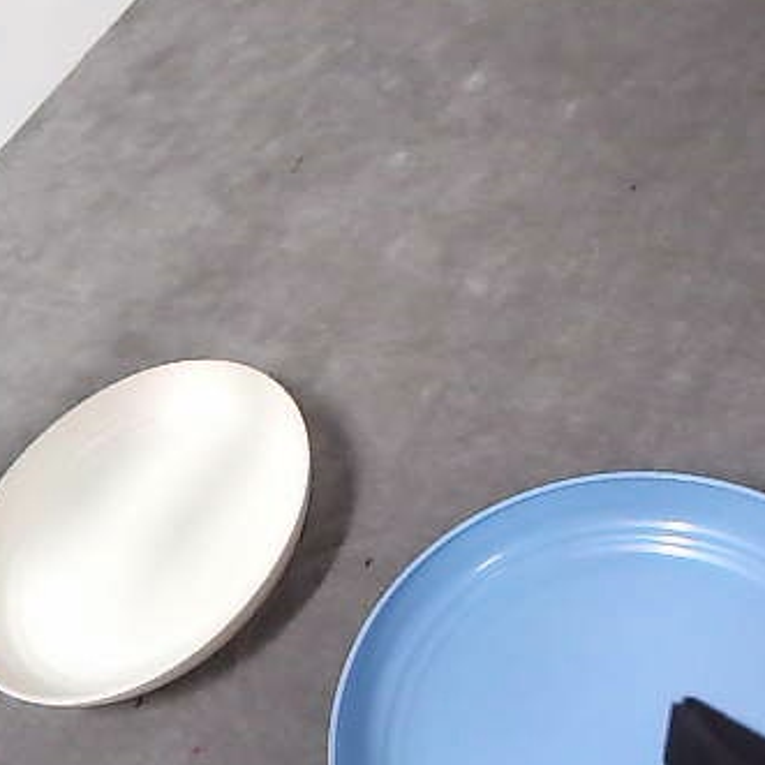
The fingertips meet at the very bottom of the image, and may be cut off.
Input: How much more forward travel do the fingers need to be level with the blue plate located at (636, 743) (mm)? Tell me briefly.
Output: Approximately 201 mm.
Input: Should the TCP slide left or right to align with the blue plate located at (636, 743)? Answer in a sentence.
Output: For the blue plate located at (636, 743), it's right.
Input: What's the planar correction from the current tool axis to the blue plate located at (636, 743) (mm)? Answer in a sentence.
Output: Move 121 mm right and 142 mm down.
